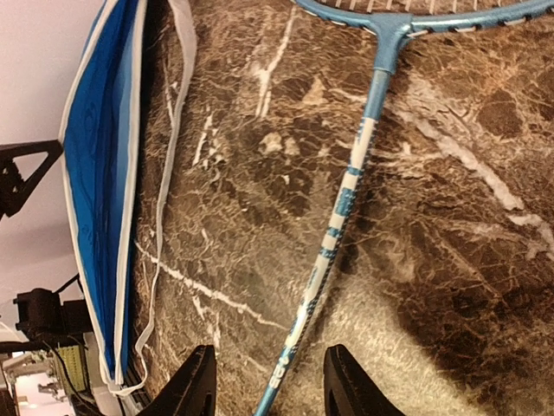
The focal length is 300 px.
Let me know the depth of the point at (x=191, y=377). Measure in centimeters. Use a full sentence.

The estimated depth of the point at (x=191, y=377) from the camera is 7.1 cm.

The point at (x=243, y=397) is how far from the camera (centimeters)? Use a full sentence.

The camera is separated from the point at (x=243, y=397) by 17.2 cm.

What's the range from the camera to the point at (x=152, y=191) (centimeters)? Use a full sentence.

Along the camera's viewing axis, the point at (x=152, y=191) is 26.8 cm out.

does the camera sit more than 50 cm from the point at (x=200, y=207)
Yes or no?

No.

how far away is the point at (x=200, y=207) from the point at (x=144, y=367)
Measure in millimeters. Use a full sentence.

The segment joining the point at (x=144, y=367) and the point at (x=200, y=207) has a length of 235 mm.

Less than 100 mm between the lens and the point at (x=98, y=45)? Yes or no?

No.

